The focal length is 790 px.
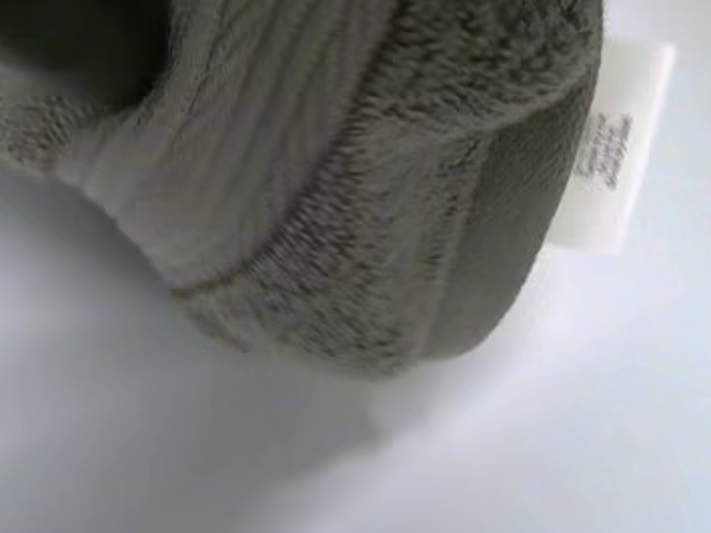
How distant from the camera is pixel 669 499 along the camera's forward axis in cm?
29.0

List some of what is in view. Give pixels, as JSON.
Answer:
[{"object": "towel", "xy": [365, 133]}, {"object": "white label", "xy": [609, 141]}]

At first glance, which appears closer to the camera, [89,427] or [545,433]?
[89,427]

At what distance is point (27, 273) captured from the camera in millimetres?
228

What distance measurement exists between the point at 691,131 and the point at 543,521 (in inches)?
10.98

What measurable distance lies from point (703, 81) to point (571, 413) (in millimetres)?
313

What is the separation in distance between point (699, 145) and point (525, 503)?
0.883 ft

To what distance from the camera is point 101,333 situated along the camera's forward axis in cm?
22.9

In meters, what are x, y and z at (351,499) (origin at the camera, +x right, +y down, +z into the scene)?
(-0.002, 0.068, 0.241)

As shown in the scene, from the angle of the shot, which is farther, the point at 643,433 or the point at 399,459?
the point at 643,433

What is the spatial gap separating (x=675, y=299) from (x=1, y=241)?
0.269 m

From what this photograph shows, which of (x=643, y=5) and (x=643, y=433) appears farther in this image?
(x=643, y=5)

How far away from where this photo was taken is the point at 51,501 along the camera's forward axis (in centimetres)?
20.6

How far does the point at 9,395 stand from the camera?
0.696 feet

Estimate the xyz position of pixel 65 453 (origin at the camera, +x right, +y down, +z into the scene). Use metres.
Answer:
(-0.079, 0.051, 0.212)

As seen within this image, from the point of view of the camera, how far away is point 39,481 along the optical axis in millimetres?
207

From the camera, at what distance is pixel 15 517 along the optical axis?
0.201m

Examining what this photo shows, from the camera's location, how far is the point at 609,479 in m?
0.281
